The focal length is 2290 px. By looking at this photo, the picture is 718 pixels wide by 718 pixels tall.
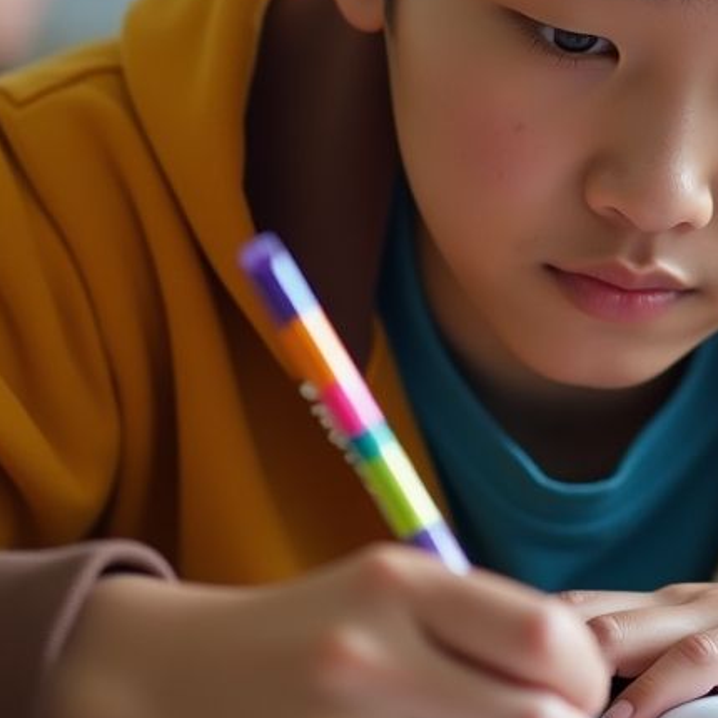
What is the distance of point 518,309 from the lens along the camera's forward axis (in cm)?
89

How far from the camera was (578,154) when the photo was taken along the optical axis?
2.66 feet

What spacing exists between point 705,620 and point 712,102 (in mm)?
180

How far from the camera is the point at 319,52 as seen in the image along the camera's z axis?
1.03 meters

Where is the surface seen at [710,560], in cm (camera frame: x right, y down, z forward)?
(16, 9, 105)

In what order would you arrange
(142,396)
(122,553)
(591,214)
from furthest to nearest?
1. (142,396)
2. (591,214)
3. (122,553)

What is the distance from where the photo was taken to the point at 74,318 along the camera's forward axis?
959 mm

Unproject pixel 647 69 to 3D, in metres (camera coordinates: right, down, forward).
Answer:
(0.10, -0.10, 0.79)

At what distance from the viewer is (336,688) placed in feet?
1.96

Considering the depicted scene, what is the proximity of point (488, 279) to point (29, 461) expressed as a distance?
195mm

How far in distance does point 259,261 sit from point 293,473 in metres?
0.41

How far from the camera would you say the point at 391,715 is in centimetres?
60

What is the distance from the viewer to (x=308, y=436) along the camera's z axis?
40.1 inches

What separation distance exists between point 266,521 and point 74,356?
0.36 feet

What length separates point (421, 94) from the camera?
87 cm

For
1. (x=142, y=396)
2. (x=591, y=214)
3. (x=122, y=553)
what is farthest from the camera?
(x=142, y=396)

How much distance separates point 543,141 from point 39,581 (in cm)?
26

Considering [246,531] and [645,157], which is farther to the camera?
[246,531]

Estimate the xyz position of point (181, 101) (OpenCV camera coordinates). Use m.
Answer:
(-0.08, -0.11, 0.98)

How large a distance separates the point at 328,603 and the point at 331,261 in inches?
15.8

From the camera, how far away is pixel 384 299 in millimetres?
1053

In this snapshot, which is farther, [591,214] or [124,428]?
[124,428]

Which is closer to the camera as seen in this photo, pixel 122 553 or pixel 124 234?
pixel 122 553
